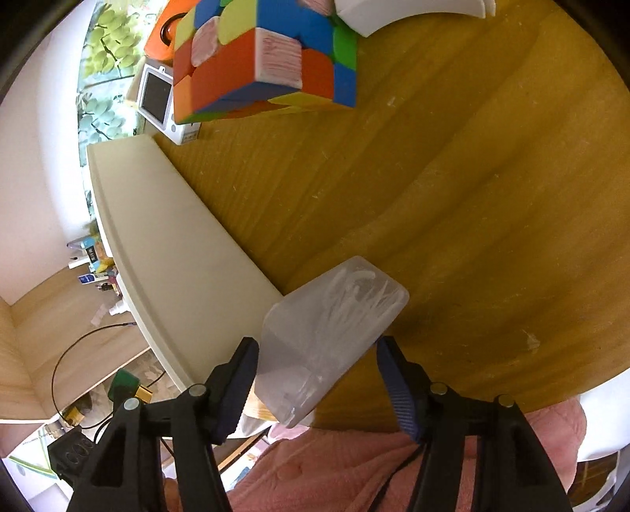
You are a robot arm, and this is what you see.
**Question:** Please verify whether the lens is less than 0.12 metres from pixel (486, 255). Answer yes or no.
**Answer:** Yes

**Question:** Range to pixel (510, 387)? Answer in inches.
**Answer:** Pixel (510, 387) sits about 3.5 inches away.

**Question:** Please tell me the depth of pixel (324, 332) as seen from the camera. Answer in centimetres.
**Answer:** Estimated at 9.9 centimetres.

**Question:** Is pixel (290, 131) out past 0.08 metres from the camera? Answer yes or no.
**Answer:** Yes

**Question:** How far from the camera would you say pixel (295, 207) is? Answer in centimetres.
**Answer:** Roughly 12.5 centimetres.

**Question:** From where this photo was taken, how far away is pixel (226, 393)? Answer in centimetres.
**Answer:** Estimated at 7.4 centimetres.

